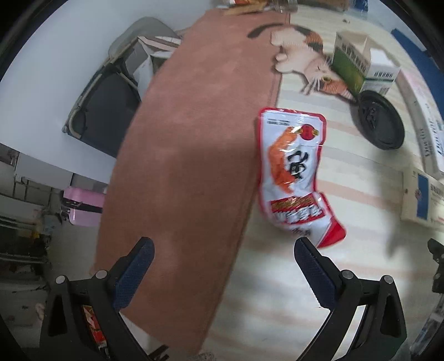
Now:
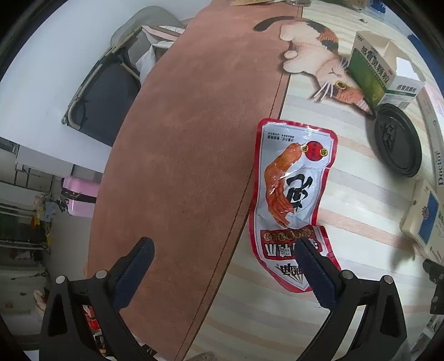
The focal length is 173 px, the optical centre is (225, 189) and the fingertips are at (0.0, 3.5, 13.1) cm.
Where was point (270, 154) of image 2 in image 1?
[271, 136]
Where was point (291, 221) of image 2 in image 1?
[294, 189]
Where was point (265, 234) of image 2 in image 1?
[273, 204]
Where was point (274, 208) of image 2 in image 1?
[279, 180]
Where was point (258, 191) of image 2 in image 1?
[263, 168]
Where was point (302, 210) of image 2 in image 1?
[303, 180]
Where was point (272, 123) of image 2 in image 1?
[271, 111]
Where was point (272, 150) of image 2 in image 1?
[272, 133]
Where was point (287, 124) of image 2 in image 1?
[283, 111]
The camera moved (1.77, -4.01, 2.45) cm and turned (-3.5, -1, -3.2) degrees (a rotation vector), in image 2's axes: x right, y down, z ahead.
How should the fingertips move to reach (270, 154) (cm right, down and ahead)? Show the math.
In image 1: (271, 136)
Lens distortion: too large to triangulate
Depth by eye ≈ 17.0 cm
Right of the camera ≈ 4.6 cm
Down from the camera ≈ -3.6 cm
Offset = (right, down, depth) - fingertips = (4.6, -3.6, 17.0) - (0.0, 3.5, 13.1) = (4.6, -7.1, 3.9) cm
If I closed now, would that point be between the fingertips? no
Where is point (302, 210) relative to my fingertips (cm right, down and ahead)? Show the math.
In image 1: (303, 180)
Lens distortion: too large to triangulate
Depth by eye ≈ 15.8 cm
Right of the camera ≈ 7.6 cm
Down from the camera ≈ 2.1 cm
Offset = (right, down, depth) - fingertips = (7.6, 2.1, 15.8) - (0.0, 3.5, 13.1) = (7.6, -1.4, 2.7) cm
If I closed now, would that point be between the fingertips? no
